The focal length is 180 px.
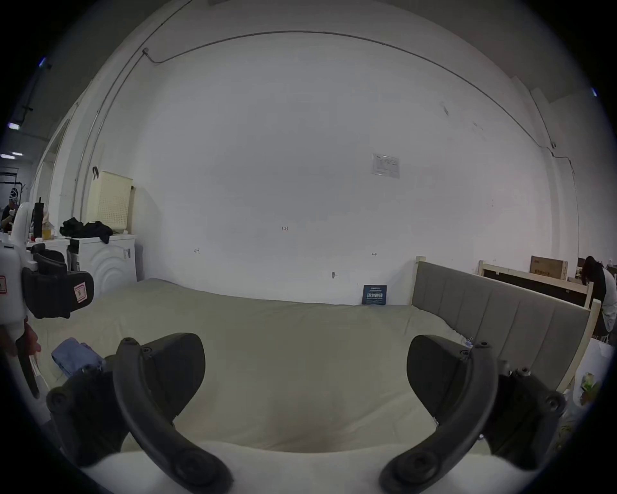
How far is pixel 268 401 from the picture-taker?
352 millimetres

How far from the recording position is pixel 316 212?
118.3 cm

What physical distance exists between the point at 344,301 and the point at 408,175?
1.05 meters

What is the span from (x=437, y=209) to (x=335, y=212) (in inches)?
33.25

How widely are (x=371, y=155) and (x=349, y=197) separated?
14.89 inches

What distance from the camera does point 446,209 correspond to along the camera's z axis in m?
1.20

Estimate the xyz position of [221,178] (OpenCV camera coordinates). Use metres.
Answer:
(-0.621, -0.493, 1.156)

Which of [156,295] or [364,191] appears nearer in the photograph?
[156,295]

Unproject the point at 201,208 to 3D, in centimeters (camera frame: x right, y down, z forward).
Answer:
(-77.2, -28.1, 116.6)

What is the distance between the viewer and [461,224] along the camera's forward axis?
1204mm

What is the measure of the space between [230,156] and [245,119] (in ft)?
1.06

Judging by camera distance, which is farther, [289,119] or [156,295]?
[289,119]

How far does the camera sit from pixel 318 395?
1.279 feet

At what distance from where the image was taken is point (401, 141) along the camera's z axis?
1160 mm

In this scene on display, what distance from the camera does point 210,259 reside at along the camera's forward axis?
1.19 meters

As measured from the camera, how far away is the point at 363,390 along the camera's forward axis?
1.334 ft

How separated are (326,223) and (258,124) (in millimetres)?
897

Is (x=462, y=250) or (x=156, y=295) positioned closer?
(x=156, y=295)

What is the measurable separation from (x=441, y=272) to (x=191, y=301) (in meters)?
1.45

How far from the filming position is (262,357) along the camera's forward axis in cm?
54.1

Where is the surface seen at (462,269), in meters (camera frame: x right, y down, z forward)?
(1.355, 0.199, 1.231)
